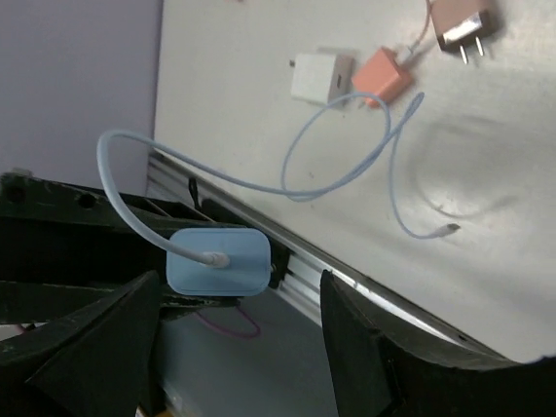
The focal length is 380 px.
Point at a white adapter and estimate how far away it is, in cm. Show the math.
Pixel: (320, 78)
Edge pixels: (317, 103), (324, 52)
Size in the image = √((324 − 317)² + (103 − 52)²) = 51 px
True size ≈ 5.3 cm
Distance from the camera = focal length × true size / size in the image = 380 × 5.3 / 51 = 39.5 cm
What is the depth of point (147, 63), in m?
0.690
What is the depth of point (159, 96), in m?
0.718
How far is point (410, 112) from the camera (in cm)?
38.3
